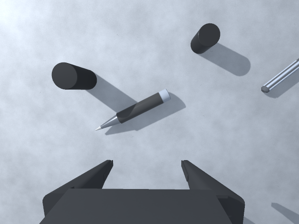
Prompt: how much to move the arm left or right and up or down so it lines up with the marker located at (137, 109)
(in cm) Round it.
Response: Left 2cm / up 4cm.

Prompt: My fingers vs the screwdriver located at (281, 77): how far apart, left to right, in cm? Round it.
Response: Right 19cm.

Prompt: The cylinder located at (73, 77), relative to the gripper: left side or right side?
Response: Left.

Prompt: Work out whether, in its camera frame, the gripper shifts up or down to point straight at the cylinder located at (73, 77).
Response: Up.

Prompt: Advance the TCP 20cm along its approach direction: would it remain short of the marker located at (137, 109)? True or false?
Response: False.

